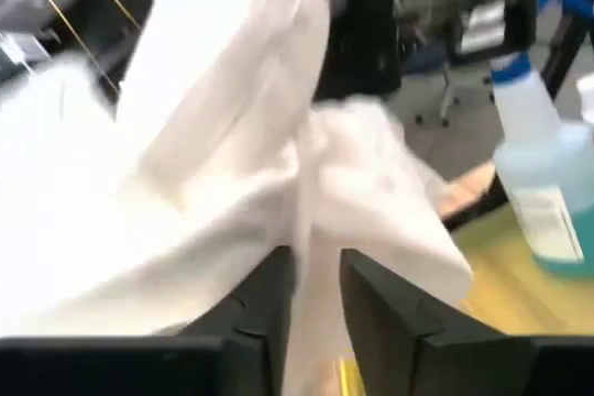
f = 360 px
- the white label seen at <539, 202> approach depth from the gripper tips: 0.237 m
- the white cloth seen at <163, 169> approach depth from the gripper tips: 0.012 m
- TCP correction for the white cloth seen at <163, 169>: 0.049 m left and 0.026 m up
- L/R of the white label seen at <539, 202> w.r.t. gripper: Right
